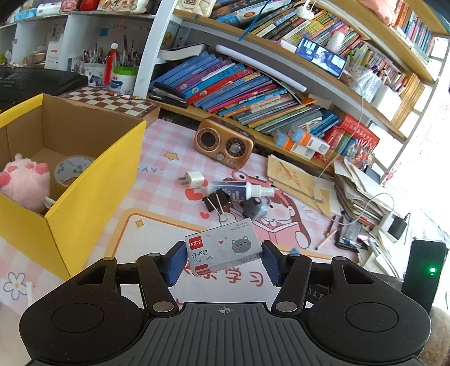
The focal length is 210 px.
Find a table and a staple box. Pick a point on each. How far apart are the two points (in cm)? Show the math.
Table: at (157, 203), depth: about 33.0 cm
Staple box: at (222, 250), depth: about 13.8 cm
Gap in the image plane: about 11.0 cm
Depth gap = 33.0 - 13.8 = 19.2 cm
Total distance = sqrt(gap in the image plane^2 + depth gap^2) = sqrt(11.0^2 + 19.2^2) = 22.1 cm
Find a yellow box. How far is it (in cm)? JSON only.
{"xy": [93, 174], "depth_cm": 17.4}
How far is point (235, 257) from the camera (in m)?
0.134
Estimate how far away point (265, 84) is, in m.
0.588
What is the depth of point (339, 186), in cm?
62.4
